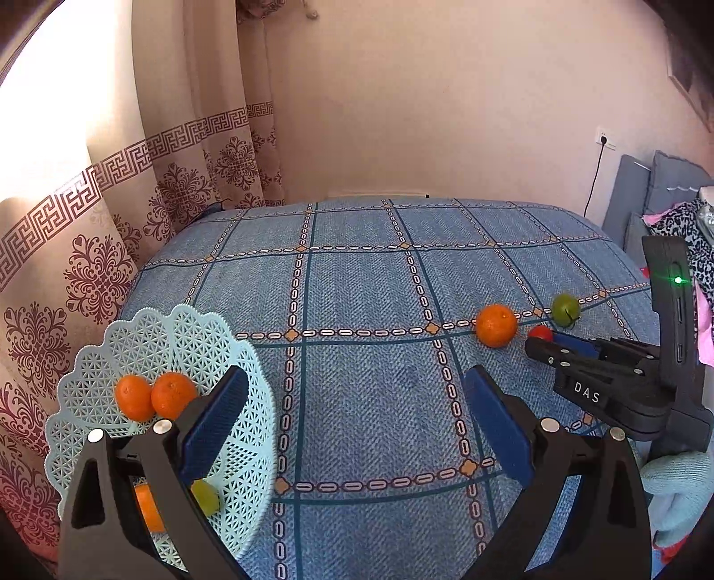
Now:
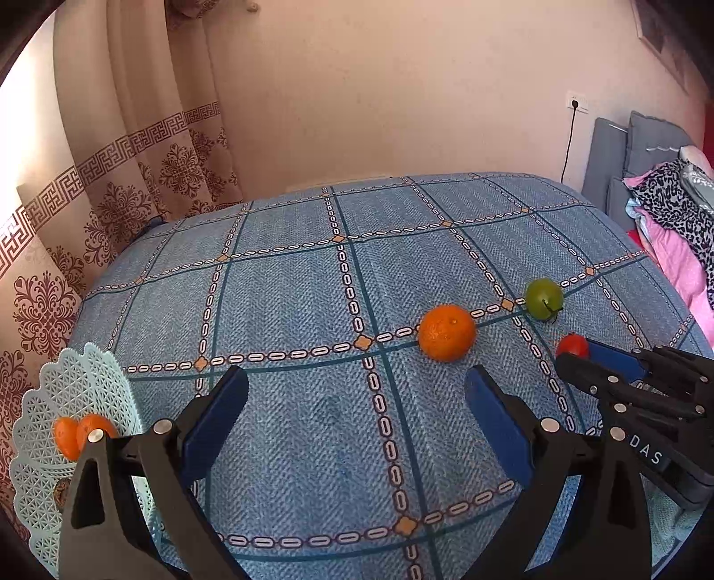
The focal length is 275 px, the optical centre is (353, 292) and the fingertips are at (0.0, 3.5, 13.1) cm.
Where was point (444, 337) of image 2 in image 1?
[497, 327]
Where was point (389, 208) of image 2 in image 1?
[443, 225]
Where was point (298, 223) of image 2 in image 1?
[367, 228]
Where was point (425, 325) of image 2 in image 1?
[481, 317]
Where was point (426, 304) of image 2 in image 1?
[478, 304]
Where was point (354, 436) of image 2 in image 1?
[429, 397]
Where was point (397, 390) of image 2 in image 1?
[460, 365]
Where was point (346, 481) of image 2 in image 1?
[424, 431]
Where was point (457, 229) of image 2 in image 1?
[499, 249]
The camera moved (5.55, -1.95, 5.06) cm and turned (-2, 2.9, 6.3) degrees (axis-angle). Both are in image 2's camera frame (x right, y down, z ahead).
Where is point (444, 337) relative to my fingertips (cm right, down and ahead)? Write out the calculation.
Same point in image 1: (497, 327)
Lens distortion: too large to triangulate
Estimated depth ≈ 16.3 cm
Right of the camera ≈ 5.7 cm
Down from the camera ≈ 2.8 cm
Offset = (right, down, depth) - fingertips = (5.7, 2.8, 16.3) - (0.0, 3.5, 13.1) = (5.7, -0.7, 3.2) cm
Between the fingers? no
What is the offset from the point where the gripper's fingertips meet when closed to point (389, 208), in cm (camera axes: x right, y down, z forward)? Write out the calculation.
Same point in image 1: (443, 225)
Lens distortion: too large to triangulate
Estimated depth ≈ 33.1 cm
Right of the camera ≈ 4.5 cm
Down from the camera ≈ -10.6 cm
Offset = (right, down, depth) - fingertips = (4.5, -10.6, 33.1) - (0.0, 3.5, 13.1) = (4.5, -14.1, 20.0) cm
Between the fingers? no
